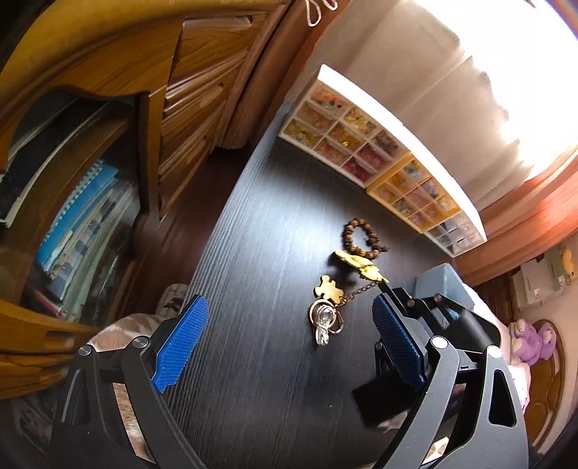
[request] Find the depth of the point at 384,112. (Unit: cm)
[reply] about 30.7 cm
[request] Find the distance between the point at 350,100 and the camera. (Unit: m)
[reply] about 0.251 m
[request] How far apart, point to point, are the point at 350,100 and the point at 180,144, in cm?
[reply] about 34.8 cm
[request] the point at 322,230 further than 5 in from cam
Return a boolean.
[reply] true
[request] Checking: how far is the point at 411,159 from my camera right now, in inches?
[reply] about 11.6 in
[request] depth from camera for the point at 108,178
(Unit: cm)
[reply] about 23.6 cm
